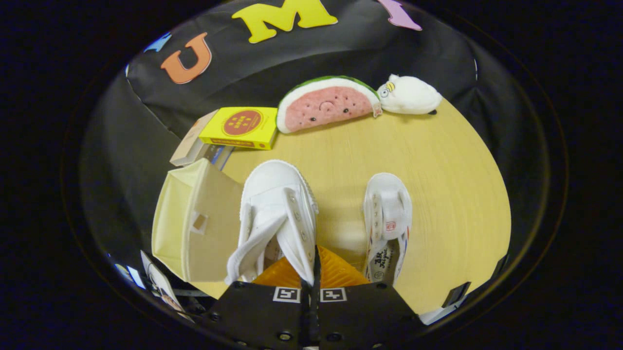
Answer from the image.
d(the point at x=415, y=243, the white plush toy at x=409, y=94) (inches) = 16.1
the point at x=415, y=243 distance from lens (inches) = 8.8
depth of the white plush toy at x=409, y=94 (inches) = 11.9
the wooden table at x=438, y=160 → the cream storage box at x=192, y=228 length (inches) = 20.5
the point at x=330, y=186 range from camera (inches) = 13.1
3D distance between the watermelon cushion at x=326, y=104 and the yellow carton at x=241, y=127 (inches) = 10.8
